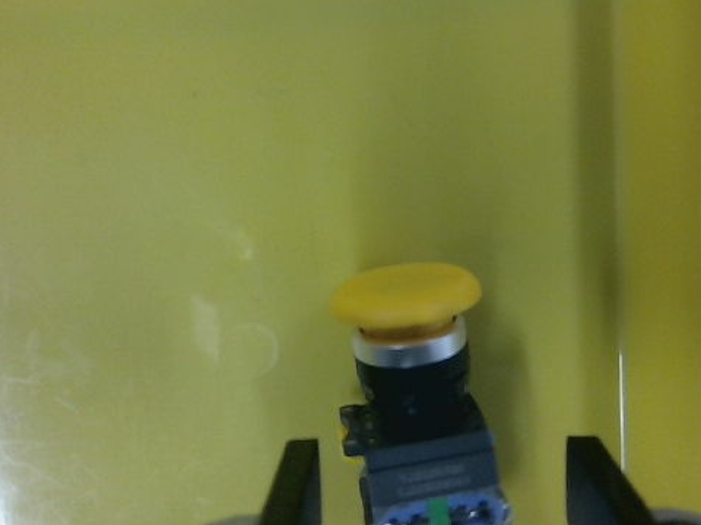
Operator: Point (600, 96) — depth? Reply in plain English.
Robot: Point (600, 96) sits 18.6 cm from the camera.
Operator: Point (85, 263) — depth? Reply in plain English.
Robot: Point (85, 263) sits 18.6 cm from the camera.
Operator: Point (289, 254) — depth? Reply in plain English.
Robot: Point (289, 254) sits 18.9 cm from the camera.
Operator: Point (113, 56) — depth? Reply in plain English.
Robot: Point (113, 56) sits 17.8 cm from the camera.
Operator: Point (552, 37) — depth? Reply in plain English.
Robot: Point (552, 37) sits 18.3 cm from the camera.
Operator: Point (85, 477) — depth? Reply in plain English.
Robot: Point (85, 477) sits 19.5 cm from the camera.
